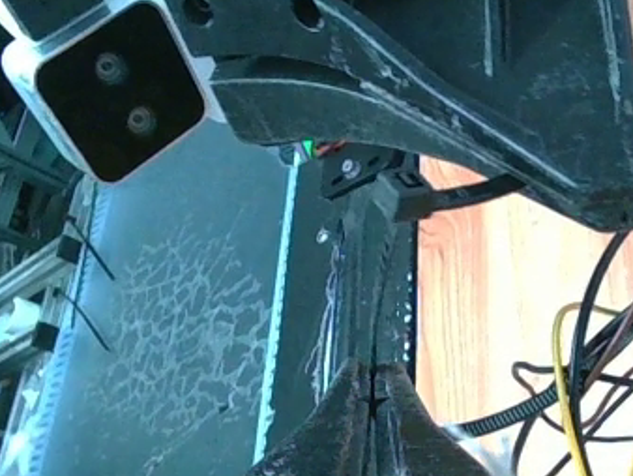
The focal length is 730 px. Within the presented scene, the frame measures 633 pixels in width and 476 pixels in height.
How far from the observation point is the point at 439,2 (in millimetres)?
151

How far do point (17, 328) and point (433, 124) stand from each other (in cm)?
85.5

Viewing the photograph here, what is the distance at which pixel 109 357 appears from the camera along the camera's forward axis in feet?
2.293

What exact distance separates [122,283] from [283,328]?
293mm

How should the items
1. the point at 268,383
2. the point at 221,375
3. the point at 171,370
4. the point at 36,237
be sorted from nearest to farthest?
the point at 268,383, the point at 221,375, the point at 171,370, the point at 36,237

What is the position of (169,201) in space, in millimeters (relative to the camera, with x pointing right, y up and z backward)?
(-145, 35, -743)

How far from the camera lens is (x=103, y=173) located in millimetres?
218

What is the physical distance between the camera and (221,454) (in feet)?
1.644

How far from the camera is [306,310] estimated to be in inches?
19.71

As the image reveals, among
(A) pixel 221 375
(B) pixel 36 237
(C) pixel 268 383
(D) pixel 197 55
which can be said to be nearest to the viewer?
(D) pixel 197 55

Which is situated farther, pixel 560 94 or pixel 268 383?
pixel 268 383

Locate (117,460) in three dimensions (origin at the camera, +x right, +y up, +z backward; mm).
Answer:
(-165, -185, -609)

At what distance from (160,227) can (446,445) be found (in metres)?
0.663

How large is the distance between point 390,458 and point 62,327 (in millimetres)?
785

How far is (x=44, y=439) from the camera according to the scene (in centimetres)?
73.4

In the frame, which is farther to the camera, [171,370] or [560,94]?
[171,370]

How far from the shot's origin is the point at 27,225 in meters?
3.626

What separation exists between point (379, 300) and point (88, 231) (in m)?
0.546

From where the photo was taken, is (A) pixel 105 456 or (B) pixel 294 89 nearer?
(B) pixel 294 89

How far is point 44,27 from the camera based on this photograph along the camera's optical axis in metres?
0.200

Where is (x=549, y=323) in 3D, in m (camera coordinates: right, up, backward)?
(0.114, -0.042, -0.348)

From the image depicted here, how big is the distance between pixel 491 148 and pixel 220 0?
7.3cm

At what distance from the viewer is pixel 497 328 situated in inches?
14.53
